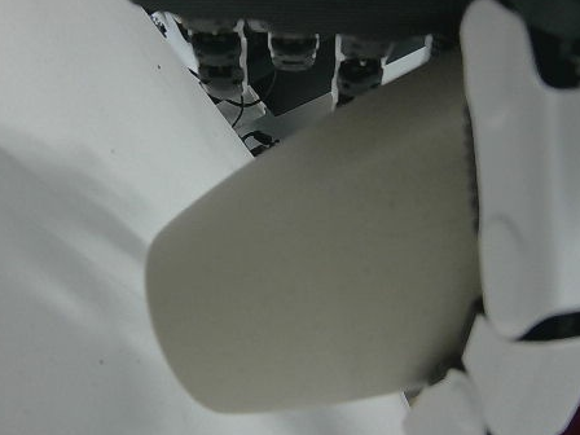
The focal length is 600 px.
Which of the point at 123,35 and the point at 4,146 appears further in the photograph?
the point at 123,35

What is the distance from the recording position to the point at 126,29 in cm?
48.8

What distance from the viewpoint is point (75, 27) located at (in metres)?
0.374

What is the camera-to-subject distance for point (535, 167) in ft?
0.247

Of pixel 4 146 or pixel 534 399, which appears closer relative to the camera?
pixel 534 399

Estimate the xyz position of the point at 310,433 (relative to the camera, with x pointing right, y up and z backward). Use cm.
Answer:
(1.4, -15.3, -43.4)

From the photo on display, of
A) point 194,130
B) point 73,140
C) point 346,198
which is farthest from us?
point 194,130

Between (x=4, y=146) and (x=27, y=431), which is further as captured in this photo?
(x=4, y=146)

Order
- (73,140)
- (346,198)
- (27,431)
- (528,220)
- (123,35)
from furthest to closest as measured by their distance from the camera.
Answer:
(123,35)
(73,140)
(27,431)
(346,198)
(528,220)

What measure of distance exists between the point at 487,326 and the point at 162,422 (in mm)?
189

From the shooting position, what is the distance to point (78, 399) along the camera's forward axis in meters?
0.203

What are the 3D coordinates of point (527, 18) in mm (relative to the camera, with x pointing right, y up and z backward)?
(29, 24, -71)

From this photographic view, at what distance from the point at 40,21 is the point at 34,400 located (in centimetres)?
22.3

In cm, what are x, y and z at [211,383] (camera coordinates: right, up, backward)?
(-1.7, -3.7, -13.4)

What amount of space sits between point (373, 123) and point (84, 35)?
327 millimetres

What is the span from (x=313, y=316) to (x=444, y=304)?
0.082 ft

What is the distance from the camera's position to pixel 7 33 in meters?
0.280

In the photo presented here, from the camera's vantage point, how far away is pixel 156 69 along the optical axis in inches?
20.41

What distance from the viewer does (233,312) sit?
0.125 meters

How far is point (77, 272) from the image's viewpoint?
9.46 inches

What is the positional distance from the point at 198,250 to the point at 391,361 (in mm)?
45

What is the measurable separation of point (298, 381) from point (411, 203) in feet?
0.149

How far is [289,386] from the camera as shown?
4.98 inches
